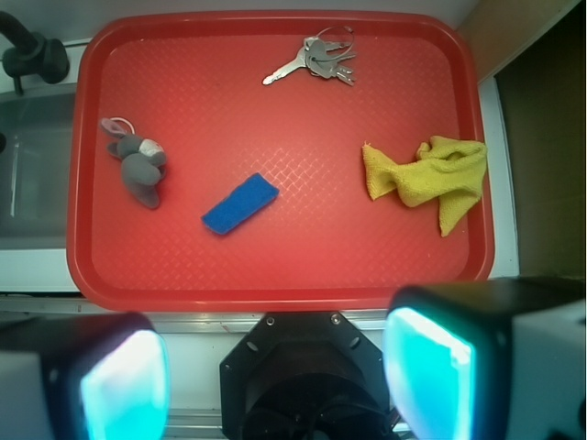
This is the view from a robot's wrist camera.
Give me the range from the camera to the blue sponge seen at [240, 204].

I'd estimate 0.291 m.

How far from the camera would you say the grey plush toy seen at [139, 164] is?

0.266 m or so.

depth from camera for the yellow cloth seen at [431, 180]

Depth: 0.285 m.

